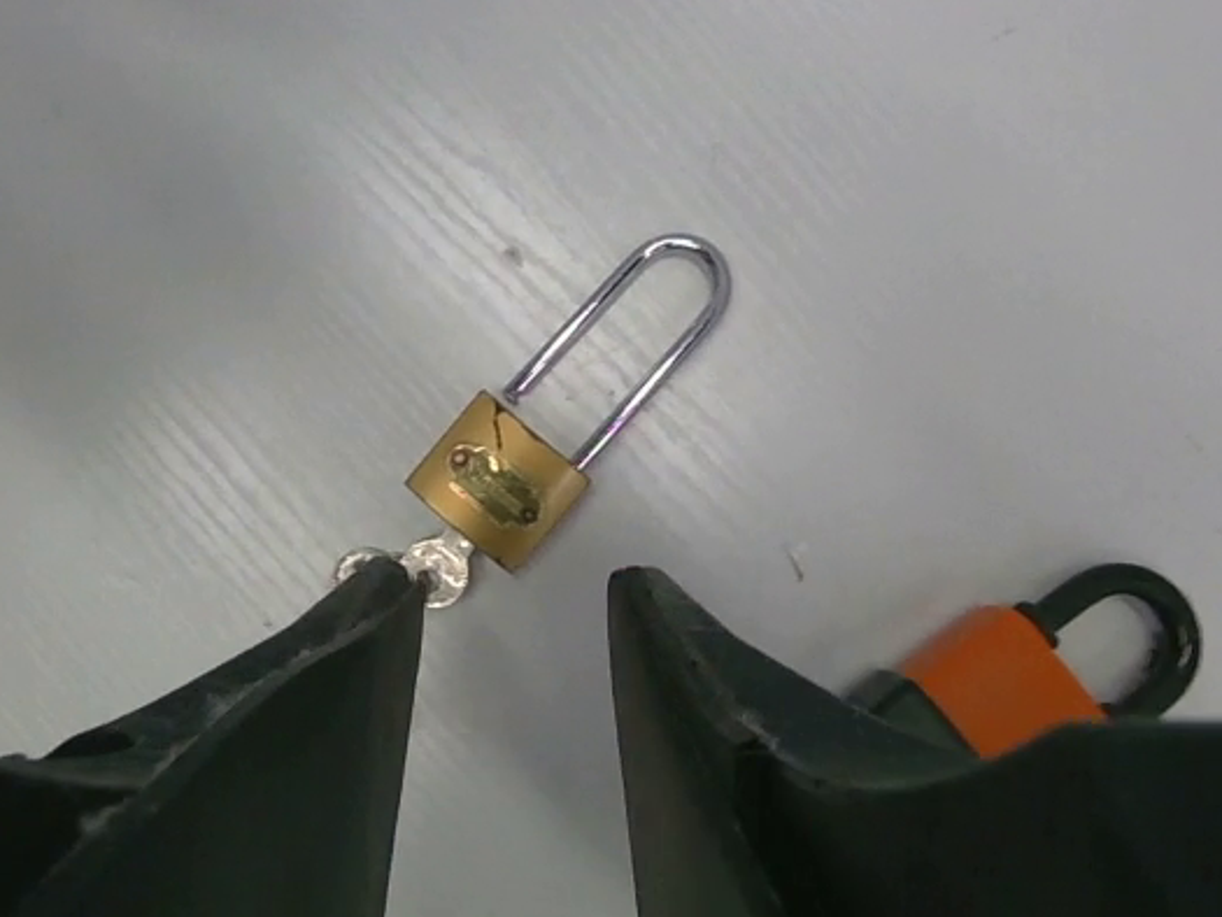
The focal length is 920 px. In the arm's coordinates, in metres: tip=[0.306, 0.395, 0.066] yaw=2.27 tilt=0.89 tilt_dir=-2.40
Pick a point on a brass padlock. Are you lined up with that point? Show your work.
Brass padlock: pixel (499, 485)
Going straight down, the gripper lands at: (523, 559)
Gap right in the picture ≈ -0.005 m
Gap up in the picture ≈ 0.014 m
Picture right, in the arm's axes = (cos(yaw), sin(yaw)) = (cos(2.27), sin(2.27)) = (-0.644, 0.765)
Picture up, in the arm's axes = (-sin(yaw), cos(yaw)) = (-0.765, -0.644)
Move = gap right × picture right + gap up × picture up = -0.005 × (-0.644, 0.765) + 0.014 × (-0.765, -0.644) = (-0.007, -0.013) m
Goal = tip + move = (0.306, 0.395) + (-0.007, -0.013) = (0.299, 0.382) m
Distance to move = √((-0.007)² + (-0.013)²) = 0.015 m
Lined up (within 0.02 m)? 0.015 < 0.02, so yes
